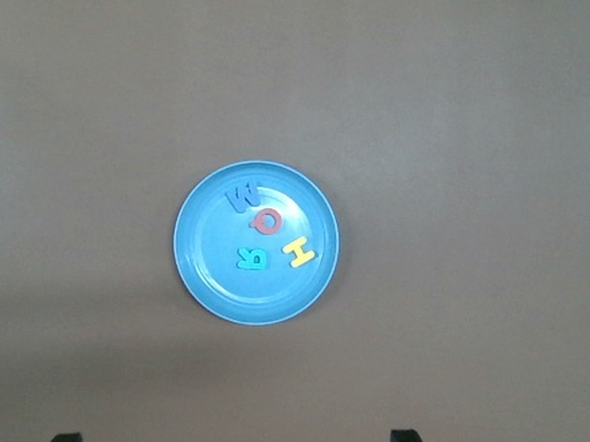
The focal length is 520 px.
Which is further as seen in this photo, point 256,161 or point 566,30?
point 566,30

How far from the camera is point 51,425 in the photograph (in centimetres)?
63.6

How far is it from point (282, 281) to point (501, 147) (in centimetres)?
31.7

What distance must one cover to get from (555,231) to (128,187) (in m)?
0.534

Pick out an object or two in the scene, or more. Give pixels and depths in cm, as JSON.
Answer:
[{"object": "blue plate", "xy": [206, 278], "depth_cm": 63.4}]

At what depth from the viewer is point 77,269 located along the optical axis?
63.4 centimetres

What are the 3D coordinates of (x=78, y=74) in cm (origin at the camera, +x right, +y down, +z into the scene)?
(-26.4, -17.8, 63.0)

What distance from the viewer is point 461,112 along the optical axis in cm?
65.3

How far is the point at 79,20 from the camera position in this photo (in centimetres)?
62.8

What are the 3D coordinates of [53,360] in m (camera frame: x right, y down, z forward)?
(-0.306, 0.177, 0.634)

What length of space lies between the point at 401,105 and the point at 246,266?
0.897ft

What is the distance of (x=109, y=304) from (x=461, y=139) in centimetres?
48.3

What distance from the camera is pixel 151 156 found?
2.087 feet

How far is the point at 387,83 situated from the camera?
2.127ft

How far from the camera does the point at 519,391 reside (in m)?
0.664

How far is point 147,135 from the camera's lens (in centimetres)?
63.5
